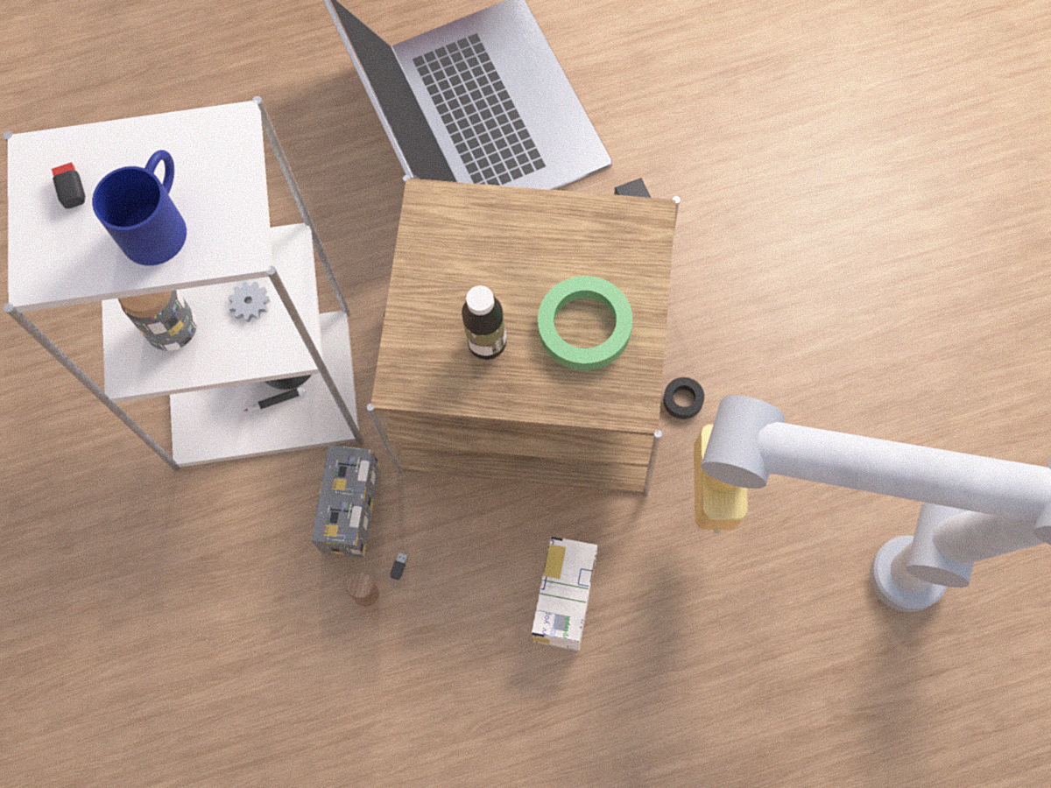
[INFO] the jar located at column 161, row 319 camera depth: 1.46 m.
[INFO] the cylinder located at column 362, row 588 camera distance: 1.68 m.
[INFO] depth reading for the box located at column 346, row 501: 1.70 m.
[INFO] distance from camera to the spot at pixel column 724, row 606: 1.71 m.
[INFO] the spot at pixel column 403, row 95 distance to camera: 1.90 m.
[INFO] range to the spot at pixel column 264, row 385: 1.83 m.
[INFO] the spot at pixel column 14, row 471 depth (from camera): 1.81 m.
